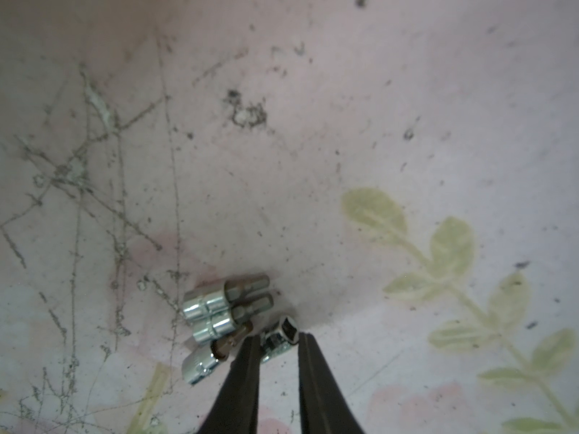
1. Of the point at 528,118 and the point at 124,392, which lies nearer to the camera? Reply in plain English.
The point at 528,118.
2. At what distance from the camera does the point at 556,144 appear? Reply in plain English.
Roughly 7 centimeters.
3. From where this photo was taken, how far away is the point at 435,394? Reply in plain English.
Maybe 12 centimeters.
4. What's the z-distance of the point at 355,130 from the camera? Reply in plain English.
7 centimeters.
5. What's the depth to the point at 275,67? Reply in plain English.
Around 7 centimeters.
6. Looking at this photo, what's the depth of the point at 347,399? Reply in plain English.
Looks like 12 centimeters.
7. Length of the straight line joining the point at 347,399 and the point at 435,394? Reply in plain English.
Best guess: 4 centimeters.
